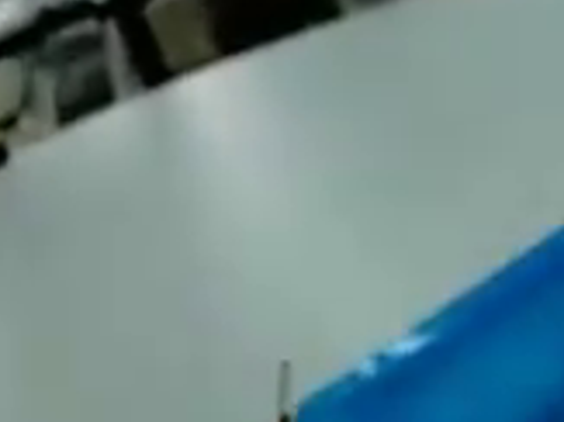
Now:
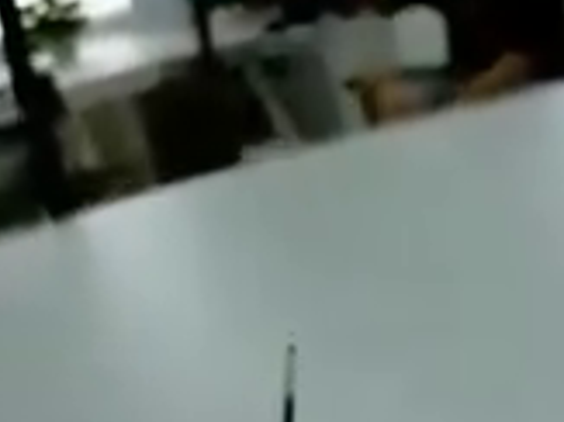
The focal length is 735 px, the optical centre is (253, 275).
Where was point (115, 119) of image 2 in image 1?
[181, 18]
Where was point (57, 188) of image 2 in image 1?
[150, 67]
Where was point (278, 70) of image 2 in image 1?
out of view
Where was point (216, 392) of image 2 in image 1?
[368, 185]
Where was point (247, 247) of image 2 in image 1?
[363, 79]
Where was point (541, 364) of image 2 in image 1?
out of view
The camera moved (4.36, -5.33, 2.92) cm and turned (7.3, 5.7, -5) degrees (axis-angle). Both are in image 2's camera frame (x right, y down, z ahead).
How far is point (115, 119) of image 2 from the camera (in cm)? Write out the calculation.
Match in image 1: (181, 18)
Lens distortion: too large to triangulate
Estimated depth ≈ 269.9 cm
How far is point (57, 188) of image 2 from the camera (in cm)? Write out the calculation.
Match in image 1: (150, 67)
Lens distortion: too large to triangulate
Estimated depth ≈ 86.6 cm
